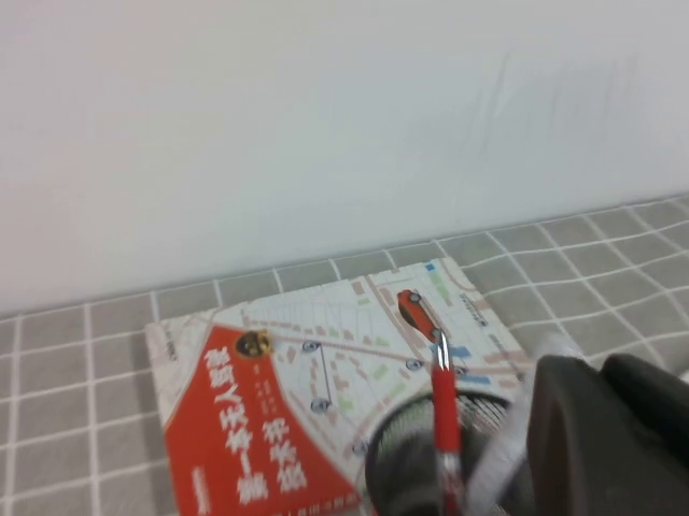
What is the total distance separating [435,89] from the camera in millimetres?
474

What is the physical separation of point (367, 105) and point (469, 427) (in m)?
0.247

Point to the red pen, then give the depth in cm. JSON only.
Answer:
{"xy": [444, 425], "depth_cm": 29.8}

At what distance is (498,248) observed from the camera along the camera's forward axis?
559 mm

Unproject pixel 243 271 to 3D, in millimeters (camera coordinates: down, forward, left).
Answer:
(4, 538, 77)

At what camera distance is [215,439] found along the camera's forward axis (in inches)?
15.50

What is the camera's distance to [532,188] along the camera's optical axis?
0.569m

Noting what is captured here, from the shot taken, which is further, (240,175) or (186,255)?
(186,255)

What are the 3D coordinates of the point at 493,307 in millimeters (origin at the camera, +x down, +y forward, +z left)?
(32, 501, -120)

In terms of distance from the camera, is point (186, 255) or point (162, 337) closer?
point (162, 337)

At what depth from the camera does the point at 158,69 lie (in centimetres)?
40.6

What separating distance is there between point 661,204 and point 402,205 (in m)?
0.257

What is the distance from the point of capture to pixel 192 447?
15.33 inches

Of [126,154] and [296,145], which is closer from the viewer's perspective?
[126,154]

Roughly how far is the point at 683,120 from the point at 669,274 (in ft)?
0.458

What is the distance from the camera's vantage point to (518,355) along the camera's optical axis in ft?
1.477

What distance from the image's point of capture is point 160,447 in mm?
408

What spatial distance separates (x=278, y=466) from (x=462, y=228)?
28.6cm
